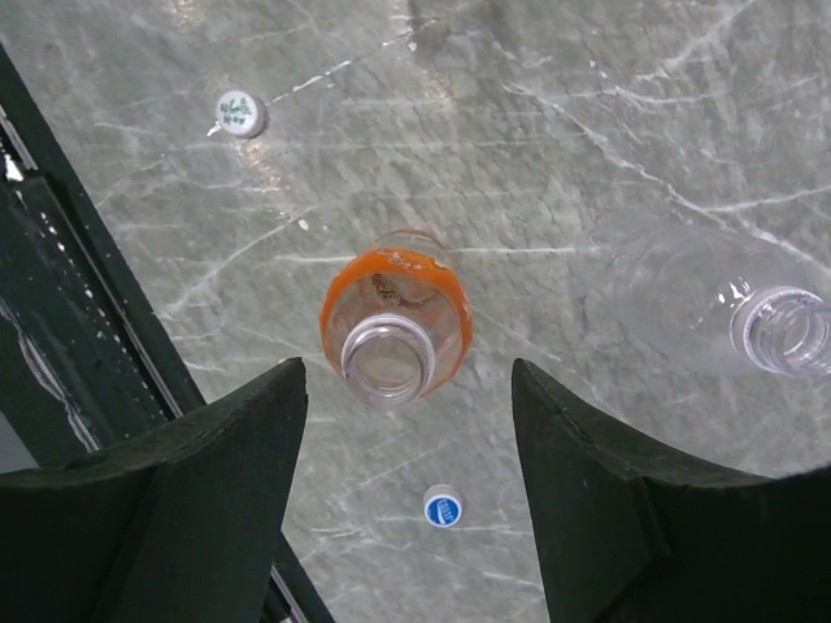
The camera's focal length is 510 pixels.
If only the gripper can be moved, which way, left or right, should it go in the camera image to line up with the colourless plastic bottle at <719, 299>? right
Of right or left, which half of the picture contains the colourless plastic bottle at <719, 299>? right
